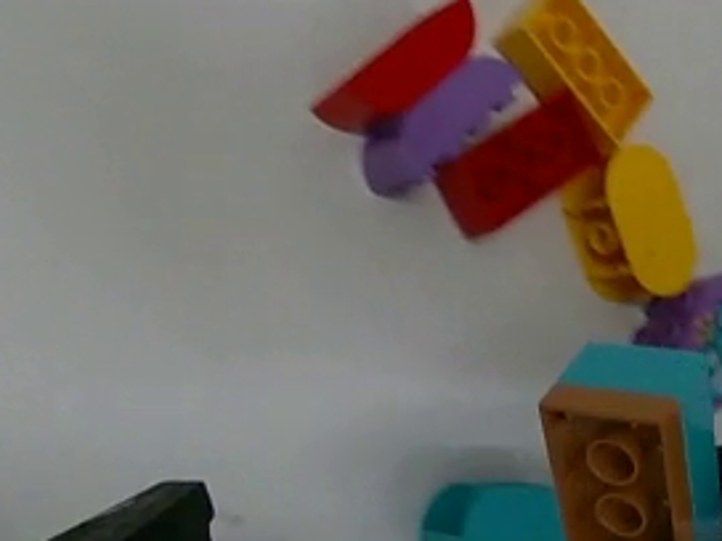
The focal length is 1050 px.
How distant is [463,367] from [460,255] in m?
0.043

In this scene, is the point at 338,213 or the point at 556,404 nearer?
the point at 556,404

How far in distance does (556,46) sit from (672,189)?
7.5 centimetres

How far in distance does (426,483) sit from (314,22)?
173 mm

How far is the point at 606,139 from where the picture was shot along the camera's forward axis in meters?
0.416

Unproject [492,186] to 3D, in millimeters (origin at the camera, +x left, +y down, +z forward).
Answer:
(-50, -31, 392)

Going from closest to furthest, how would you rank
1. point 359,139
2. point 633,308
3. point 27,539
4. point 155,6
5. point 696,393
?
point 696,393 < point 27,539 < point 155,6 < point 359,139 < point 633,308

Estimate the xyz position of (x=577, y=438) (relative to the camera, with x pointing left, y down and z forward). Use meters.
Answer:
(-0.050, 0.039, 0.235)

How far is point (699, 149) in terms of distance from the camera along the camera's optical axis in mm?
475

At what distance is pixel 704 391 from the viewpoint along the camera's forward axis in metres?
0.234

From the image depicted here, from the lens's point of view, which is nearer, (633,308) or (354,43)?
(354,43)

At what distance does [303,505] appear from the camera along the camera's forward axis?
14.44 inches

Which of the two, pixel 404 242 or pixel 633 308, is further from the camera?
pixel 633 308

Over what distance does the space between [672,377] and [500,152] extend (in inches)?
6.97

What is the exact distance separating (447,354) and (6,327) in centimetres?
15.5

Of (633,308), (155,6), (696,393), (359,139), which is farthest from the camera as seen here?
(633,308)

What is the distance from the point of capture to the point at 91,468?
0.337 metres

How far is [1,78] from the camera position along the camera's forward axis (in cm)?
34.1

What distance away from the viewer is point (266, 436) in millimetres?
364

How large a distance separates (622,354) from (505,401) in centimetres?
16.6

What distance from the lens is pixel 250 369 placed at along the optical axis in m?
0.364

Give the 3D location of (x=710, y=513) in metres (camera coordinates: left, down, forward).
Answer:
(-0.083, 0.058, 0.236)

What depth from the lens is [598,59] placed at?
1.380 feet
